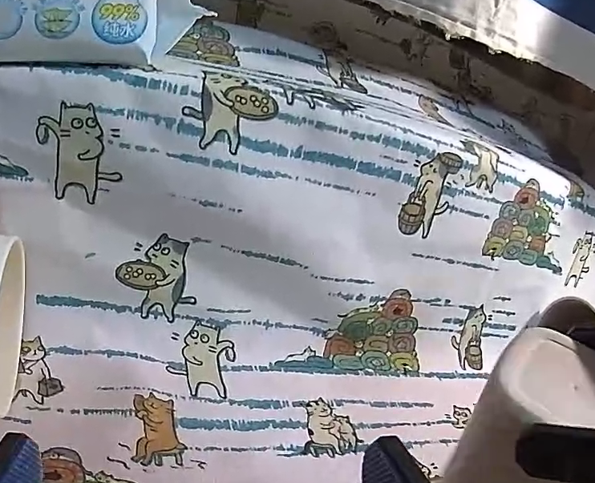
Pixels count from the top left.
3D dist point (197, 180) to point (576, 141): 47.4 centimeters
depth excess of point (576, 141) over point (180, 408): 26.9 centimeters
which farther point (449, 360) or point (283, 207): point (449, 360)
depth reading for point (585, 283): 40.4 centimeters
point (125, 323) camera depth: 26.1 centimeters
